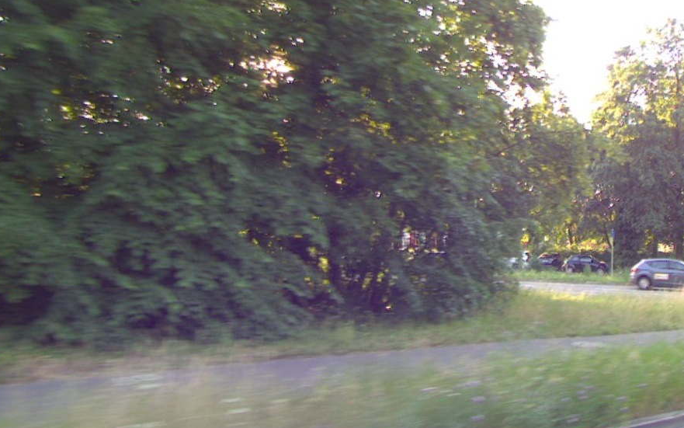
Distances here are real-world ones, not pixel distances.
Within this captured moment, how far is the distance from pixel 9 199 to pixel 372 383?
5454 mm

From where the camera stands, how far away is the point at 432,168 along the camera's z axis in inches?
499

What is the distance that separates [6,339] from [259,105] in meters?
4.68

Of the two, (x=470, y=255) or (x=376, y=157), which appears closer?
(x=376, y=157)

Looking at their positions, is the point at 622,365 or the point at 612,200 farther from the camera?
the point at 612,200

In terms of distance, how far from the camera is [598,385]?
6875 millimetres

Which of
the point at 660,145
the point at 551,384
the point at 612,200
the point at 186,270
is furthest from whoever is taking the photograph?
the point at 612,200

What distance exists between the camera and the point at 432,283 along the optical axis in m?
14.7

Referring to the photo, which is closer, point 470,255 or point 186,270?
point 186,270

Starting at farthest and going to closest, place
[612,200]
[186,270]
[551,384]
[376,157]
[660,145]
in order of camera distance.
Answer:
[612,200] → [660,145] → [376,157] → [186,270] → [551,384]

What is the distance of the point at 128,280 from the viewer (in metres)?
9.98

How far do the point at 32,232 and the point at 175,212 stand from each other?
169 cm

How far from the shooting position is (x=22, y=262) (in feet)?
31.9

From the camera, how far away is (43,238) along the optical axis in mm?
9508

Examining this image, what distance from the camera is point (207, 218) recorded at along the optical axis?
10512 millimetres

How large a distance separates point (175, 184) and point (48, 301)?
6.84ft

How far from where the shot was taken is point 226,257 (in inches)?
445

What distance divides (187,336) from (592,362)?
6.00 meters

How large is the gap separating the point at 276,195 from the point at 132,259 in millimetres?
2194

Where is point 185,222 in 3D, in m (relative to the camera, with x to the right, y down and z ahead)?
(-1.98, 0.12, 10.17)

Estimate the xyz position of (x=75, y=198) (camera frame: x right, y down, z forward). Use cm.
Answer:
(-341, -17, 1042)

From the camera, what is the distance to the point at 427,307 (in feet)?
48.7

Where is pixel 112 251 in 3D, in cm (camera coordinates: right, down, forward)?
(-287, 47, 1006)
